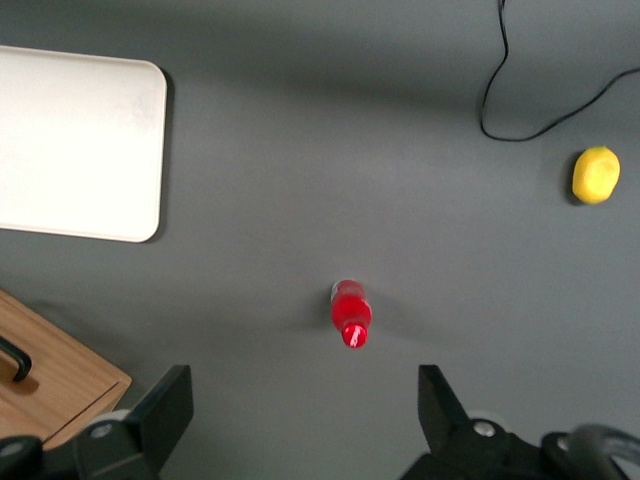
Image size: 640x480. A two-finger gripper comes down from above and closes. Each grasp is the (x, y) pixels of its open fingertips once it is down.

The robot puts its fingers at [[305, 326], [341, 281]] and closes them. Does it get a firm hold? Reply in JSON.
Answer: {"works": false, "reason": "misses"}

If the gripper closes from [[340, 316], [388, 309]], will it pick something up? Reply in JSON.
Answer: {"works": false, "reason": "slips"}

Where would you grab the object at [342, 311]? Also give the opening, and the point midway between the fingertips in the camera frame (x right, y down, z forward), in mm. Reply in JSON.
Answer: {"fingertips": [[330, 327], [376, 317]], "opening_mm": 55, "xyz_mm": [33, 96, 449]}

